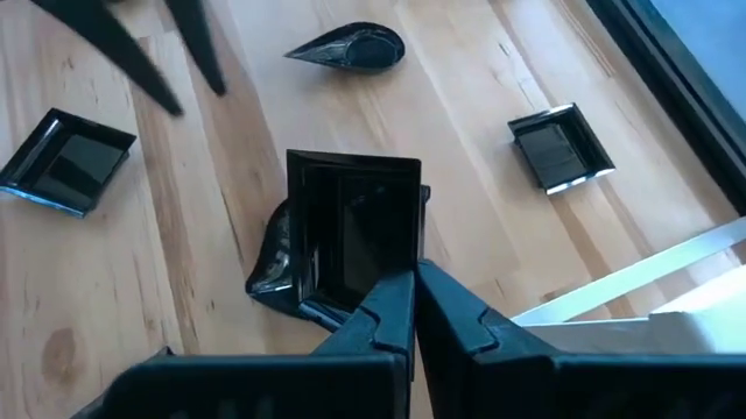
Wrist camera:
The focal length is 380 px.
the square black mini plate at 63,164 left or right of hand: left
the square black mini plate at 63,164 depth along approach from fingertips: 14.5 cm
